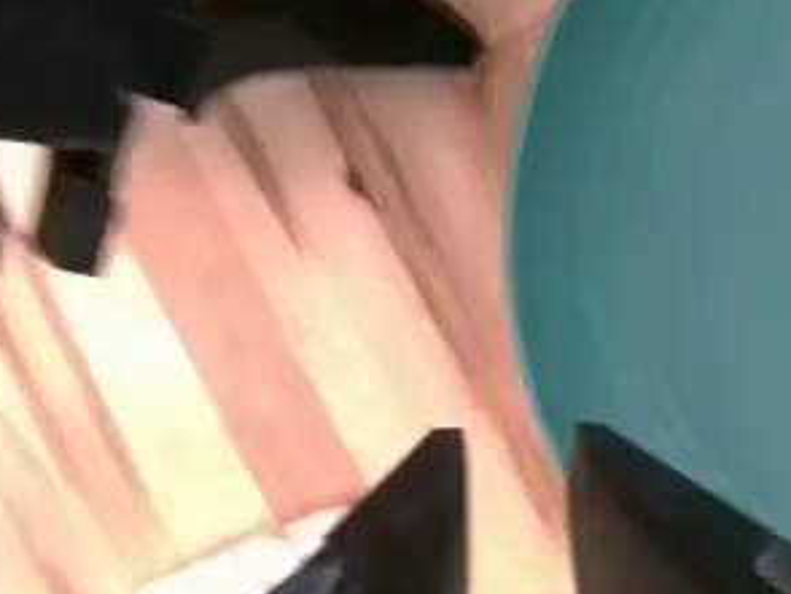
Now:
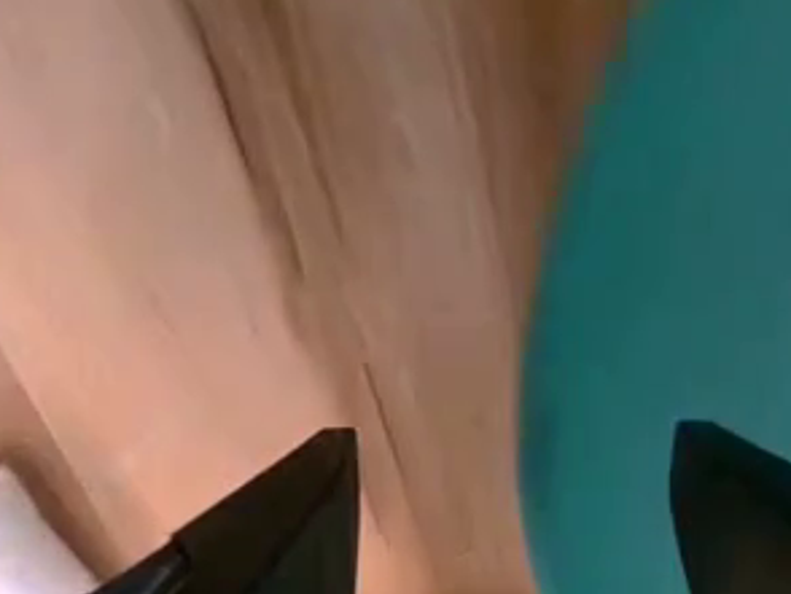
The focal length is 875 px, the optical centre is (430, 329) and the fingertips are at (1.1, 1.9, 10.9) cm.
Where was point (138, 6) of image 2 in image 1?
[383, 260]
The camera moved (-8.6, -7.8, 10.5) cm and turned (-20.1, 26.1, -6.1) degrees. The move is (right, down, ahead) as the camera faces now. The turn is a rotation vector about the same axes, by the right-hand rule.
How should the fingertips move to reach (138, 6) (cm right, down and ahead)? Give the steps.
Same point in image 1: (383, 260)
Lens distortion: small
Corrected for the turn = (383, 260) rotated by (20.1, -26.1, 6.1) degrees = (-63, -146)
Disparity in x = -63 - 138 = -201 px
Pixels from centre = -63 - 430 = -493 px
Depth = (focal length · move right - pixels from centre · move ahead) / disparity = (875 · (-8.6) - (-493) · 10.5) / (-201) = (-7525 - (-5176.5)) / (-201) = -2348.5 / (-201) = 11.7 cm
Right of the camera = (x - centre x) · depth / focal length = (138 - 430) · 11.7 / 875 = -3.9 cm
Down from the camera = (y - centre y) · depth / focal length = (6 - 329) · 11.7 / 875 = -4.3 cm
Offset = (right, down, depth) - fingertips = (-3.9, -4.3, 11.7) - (1.1, 1.9, 10.9) = (-5.0, -6.2, 0.8) cm
Between the fingers? no
